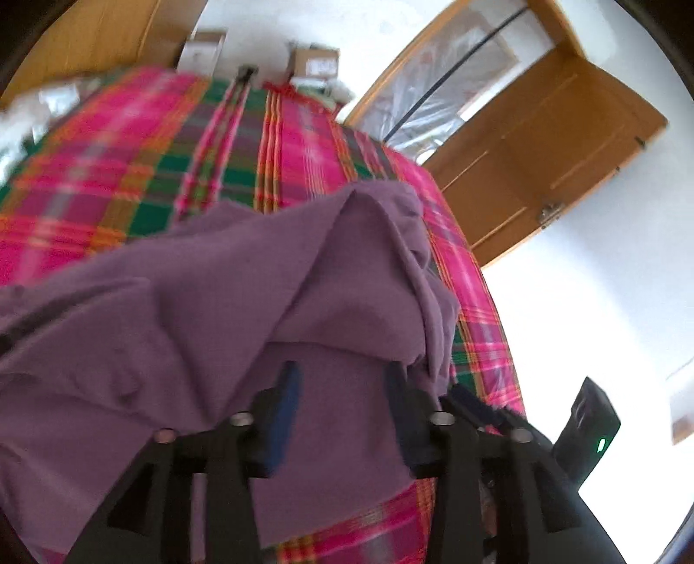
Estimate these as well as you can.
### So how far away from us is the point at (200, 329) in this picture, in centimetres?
12.8cm

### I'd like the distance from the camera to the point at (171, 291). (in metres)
0.121m

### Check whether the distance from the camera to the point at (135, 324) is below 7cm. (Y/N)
N

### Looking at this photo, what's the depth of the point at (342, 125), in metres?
0.472m

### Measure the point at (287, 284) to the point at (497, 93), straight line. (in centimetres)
221.8cm

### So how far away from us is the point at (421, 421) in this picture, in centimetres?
7.8cm

